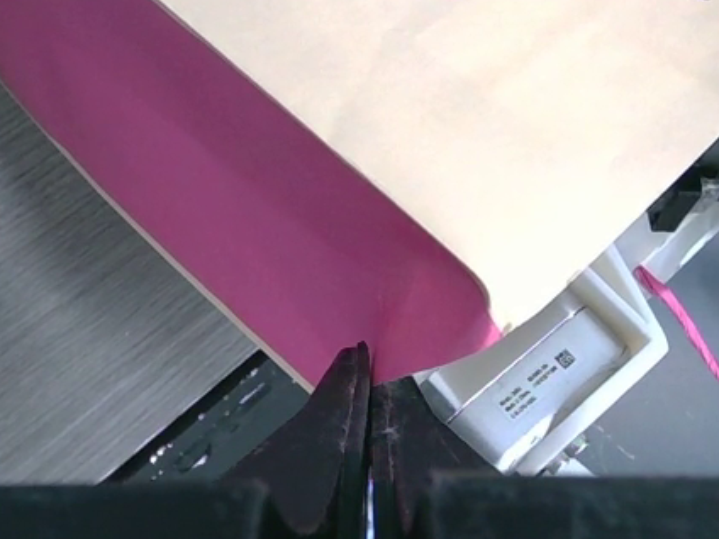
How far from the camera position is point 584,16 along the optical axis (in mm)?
131

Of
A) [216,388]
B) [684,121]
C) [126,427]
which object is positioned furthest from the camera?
[216,388]

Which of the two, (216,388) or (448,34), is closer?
(448,34)

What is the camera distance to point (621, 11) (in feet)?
0.434

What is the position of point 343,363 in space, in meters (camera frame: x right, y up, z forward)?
(-0.003, -0.017, 0.131)

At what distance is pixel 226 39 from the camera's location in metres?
0.123

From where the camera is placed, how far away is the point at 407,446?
0.092 meters

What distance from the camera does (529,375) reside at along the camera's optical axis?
0.146 meters

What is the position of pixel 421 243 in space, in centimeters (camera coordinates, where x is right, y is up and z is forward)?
(0.9, 0.4, 11.2)

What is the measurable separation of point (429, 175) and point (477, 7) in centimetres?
3.8

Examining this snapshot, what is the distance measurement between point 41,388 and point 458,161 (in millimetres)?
260

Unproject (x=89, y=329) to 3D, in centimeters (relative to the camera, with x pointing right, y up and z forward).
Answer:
(-11.9, -2.7, 32.5)

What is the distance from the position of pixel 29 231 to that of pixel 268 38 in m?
0.223

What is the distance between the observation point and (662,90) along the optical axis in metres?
0.124

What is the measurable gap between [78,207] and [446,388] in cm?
23.0

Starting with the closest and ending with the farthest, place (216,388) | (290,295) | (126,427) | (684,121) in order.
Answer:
1. (684,121)
2. (290,295)
3. (126,427)
4. (216,388)

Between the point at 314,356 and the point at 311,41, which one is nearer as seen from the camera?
the point at 311,41

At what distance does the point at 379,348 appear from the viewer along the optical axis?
14.1 centimetres

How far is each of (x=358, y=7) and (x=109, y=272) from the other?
0.232 m

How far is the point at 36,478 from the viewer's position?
0.316 meters

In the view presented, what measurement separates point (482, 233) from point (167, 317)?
259 millimetres

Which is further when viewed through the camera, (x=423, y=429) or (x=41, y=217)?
(x=41, y=217)

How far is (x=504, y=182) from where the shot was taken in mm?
113
